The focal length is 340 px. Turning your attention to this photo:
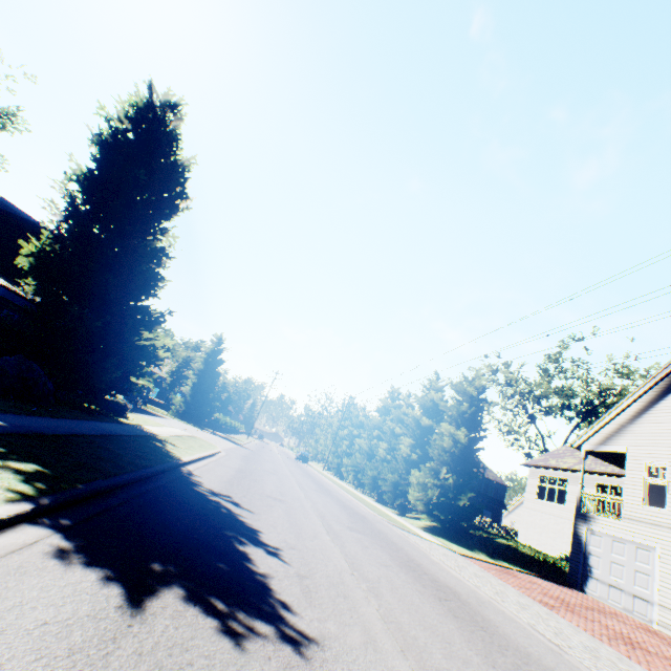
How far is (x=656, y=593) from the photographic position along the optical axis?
43.0ft

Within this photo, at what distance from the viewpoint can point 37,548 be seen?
3.08 m

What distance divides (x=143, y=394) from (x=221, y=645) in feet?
98.3

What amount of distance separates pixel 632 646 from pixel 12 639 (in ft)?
47.9

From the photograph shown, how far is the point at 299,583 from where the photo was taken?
4.69 m

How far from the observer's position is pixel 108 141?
14.7 meters

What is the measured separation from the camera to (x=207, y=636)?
2797mm

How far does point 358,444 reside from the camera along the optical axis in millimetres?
42375

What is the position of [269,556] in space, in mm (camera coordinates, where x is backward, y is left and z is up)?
(-5297, 1035, -3484)

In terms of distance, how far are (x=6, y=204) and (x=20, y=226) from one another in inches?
45.7

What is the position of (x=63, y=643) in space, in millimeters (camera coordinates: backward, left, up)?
(-2180, 1768, -1999)

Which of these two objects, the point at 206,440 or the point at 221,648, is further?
the point at 206,440

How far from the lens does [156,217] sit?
16.0 metres

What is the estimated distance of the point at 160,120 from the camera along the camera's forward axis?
51.5 feet

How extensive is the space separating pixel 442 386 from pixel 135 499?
26874 mm

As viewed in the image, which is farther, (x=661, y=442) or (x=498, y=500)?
(x=498, y=500)

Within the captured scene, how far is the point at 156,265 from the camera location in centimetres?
1508

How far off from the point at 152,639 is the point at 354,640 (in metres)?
2.28

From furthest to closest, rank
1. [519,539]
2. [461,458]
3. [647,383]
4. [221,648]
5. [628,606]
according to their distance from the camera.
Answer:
[519,539] → [461,458] → [647,383] → [628,606] → [221,648]

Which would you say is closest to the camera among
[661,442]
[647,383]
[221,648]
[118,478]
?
[221,648]

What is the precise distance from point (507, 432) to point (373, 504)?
30.1 meters

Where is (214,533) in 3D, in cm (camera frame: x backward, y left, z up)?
(-534, 193, -314)

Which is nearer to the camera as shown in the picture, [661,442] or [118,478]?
[118,478]
